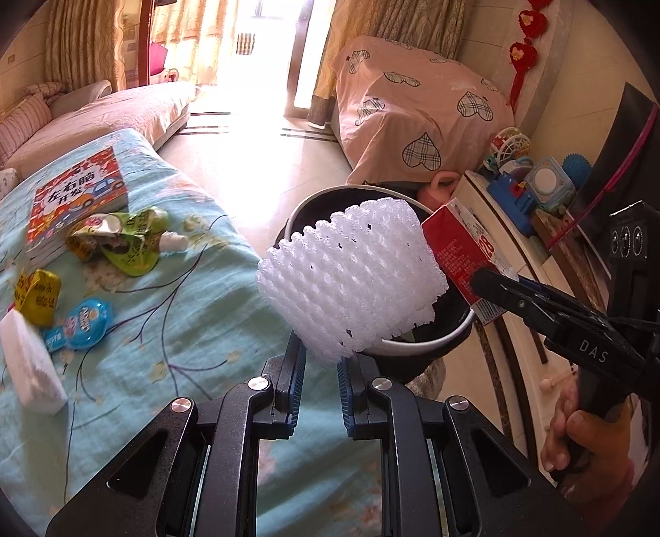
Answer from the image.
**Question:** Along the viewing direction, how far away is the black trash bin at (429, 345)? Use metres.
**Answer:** 0.173

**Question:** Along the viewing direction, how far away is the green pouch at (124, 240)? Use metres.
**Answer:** 0.192

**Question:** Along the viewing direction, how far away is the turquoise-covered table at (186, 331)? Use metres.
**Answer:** 0.173

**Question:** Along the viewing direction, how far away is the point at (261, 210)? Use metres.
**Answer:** 1.056

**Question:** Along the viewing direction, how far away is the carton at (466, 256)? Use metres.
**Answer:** 0.150

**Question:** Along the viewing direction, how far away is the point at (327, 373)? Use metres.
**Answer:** 0.169

